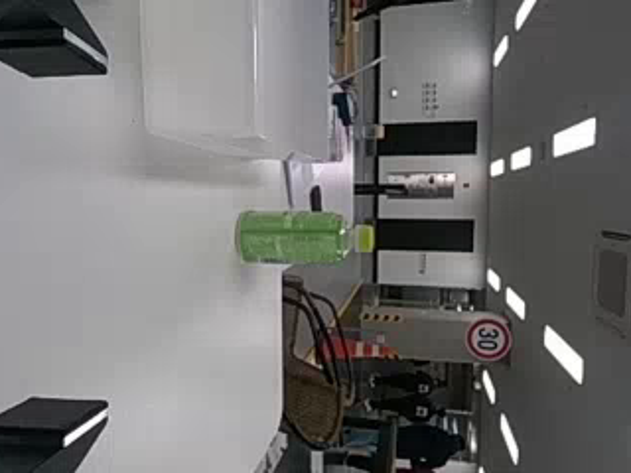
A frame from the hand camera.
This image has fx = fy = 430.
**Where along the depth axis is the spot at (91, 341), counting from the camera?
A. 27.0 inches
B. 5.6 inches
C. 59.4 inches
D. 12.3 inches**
D

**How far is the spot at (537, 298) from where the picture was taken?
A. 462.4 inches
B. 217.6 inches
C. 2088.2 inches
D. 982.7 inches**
B

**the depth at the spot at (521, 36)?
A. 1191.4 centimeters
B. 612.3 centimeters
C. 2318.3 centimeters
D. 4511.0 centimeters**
B

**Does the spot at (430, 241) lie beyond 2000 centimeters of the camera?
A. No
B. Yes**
A

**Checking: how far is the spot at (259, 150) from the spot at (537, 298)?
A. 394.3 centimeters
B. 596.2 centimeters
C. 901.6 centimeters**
B

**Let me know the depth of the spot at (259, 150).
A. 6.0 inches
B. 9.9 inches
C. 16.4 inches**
C

